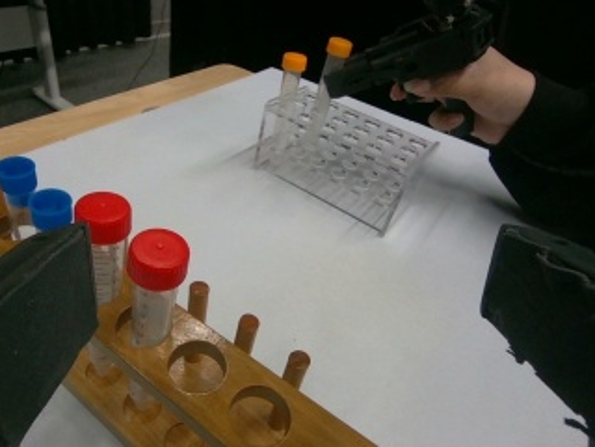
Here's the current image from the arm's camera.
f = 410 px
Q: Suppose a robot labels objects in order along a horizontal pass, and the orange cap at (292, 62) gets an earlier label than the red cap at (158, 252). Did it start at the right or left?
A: Right
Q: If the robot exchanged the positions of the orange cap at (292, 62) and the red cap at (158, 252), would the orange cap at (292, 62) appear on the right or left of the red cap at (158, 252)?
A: Left
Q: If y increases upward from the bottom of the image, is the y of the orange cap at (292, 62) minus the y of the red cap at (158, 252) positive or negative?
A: Positive
